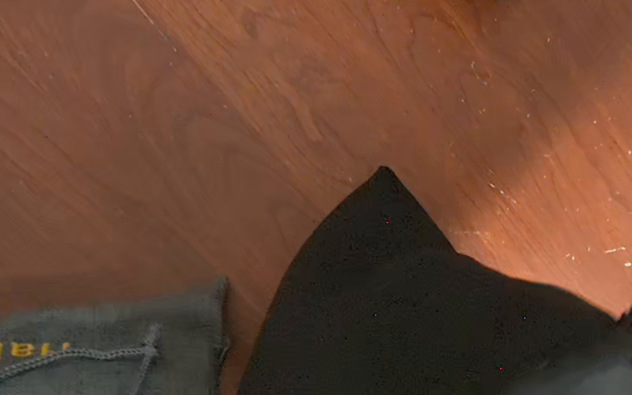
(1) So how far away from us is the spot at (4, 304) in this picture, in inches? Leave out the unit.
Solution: 12.3
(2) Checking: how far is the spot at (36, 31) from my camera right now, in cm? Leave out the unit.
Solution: 34.2
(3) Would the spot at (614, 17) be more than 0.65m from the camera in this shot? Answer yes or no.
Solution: No.
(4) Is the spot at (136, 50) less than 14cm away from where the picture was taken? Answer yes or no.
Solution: No.
